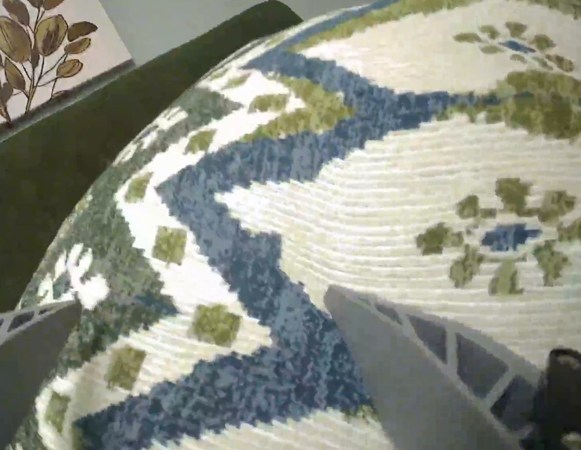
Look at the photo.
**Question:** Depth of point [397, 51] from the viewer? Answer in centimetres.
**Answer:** Approximately 14.0 centimetres

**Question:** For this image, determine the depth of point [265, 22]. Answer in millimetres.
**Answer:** Approximately 781 millimetres

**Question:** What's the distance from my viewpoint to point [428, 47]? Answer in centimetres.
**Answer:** Approximately 13.7 centimetres

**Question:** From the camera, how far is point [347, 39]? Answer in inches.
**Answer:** Approximately 6.0 inches

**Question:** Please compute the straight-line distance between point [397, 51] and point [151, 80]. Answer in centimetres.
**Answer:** Approximately 62.2 centimetres

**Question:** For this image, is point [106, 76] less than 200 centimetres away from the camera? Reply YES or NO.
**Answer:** YES

